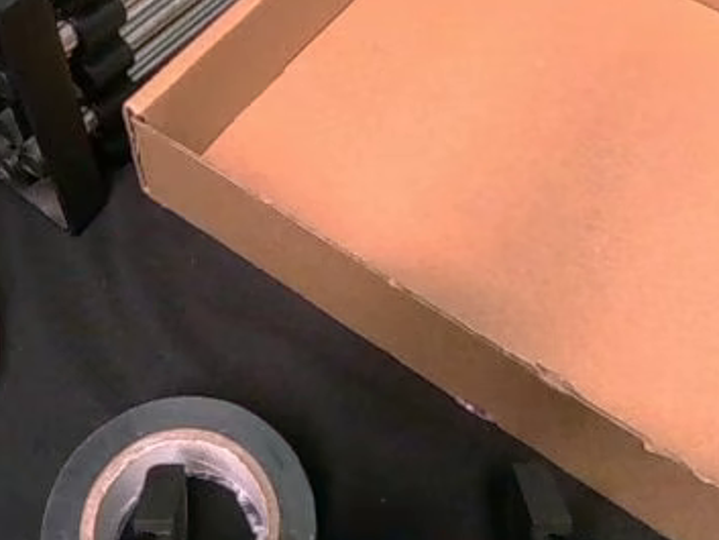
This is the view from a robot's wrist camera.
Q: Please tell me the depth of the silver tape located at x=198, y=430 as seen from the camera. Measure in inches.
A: It's 7.4 in away.
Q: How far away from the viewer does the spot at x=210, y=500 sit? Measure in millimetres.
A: About 201 mm.
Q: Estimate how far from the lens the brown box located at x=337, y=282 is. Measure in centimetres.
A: About 21.2 cm.
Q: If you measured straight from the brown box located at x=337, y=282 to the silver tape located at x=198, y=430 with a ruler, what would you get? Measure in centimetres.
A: ~5.3 cm
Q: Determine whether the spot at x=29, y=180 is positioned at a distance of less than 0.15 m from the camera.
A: No
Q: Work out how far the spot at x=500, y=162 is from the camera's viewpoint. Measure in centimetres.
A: Approximately 26.3 cm.
